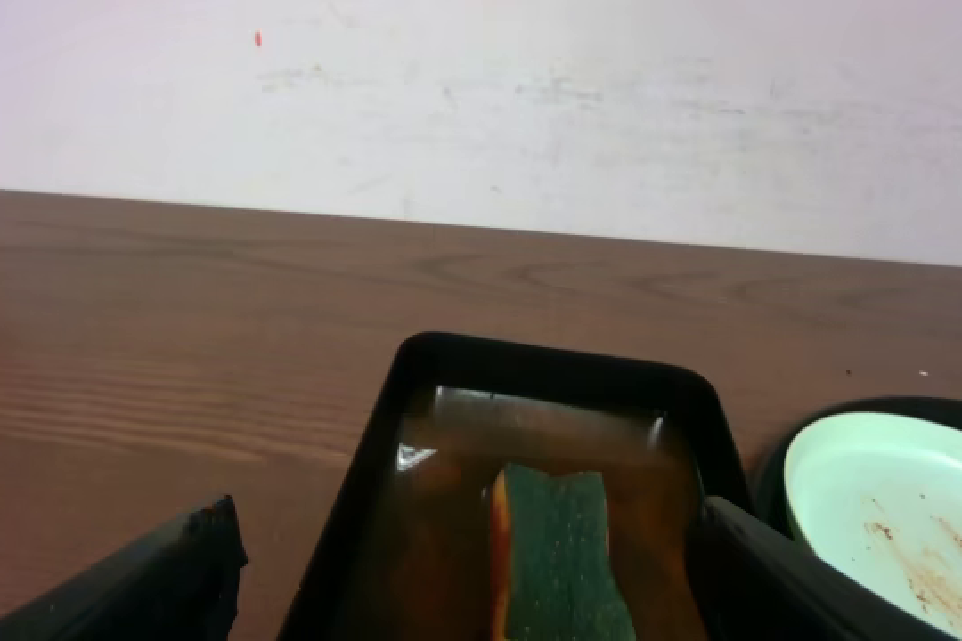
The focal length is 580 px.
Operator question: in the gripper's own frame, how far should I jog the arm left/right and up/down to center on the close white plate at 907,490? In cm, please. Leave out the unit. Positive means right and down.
[24.8, 15.5]
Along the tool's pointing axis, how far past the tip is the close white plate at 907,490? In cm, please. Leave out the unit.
17.8
